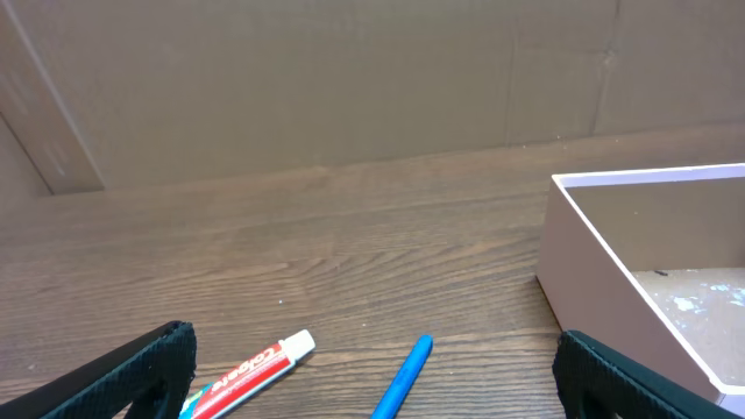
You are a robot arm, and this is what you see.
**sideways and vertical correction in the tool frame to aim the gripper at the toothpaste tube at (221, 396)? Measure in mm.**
To center the toothpaste tube at (221, 396) on the tool axis, the gripper moves 104 mm left and 156 mm down.

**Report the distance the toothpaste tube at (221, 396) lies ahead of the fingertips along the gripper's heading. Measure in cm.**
About 10.4 cm along the axis.

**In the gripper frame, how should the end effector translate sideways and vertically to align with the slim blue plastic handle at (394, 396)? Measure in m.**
The in-plane displacement from the gripper axis to the slim blue plastic handle at (394, 396) amounts to 0.014 m right and 0.145 m down.

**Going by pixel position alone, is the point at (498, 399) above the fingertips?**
No.

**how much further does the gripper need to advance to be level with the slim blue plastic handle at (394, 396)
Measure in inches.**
3.8 in along the approach axis.

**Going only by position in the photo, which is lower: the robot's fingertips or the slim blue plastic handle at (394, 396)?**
In the photo, the slim blue plastic handle at (394, 396) appears lower than the robot's fingertips.

